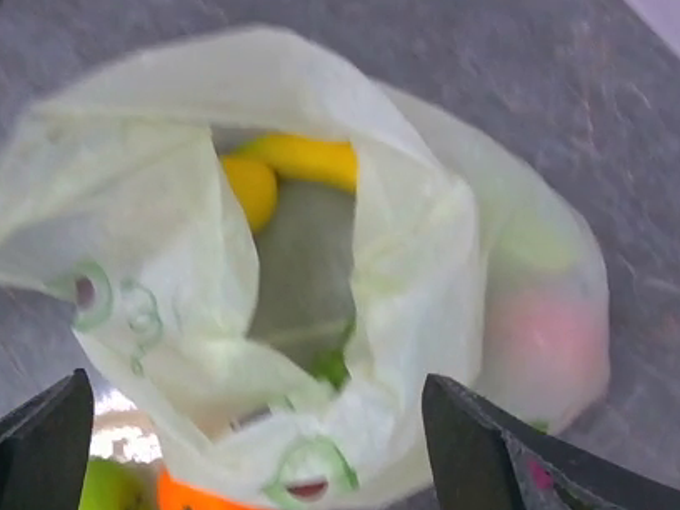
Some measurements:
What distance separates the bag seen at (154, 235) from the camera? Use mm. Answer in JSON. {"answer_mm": 377}
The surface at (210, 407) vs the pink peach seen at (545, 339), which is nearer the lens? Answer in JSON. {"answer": "surface at (210, 407)"}
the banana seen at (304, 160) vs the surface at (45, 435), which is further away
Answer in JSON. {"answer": "banana seen at (304, 160)"}
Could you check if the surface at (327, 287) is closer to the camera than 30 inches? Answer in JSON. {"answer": true}
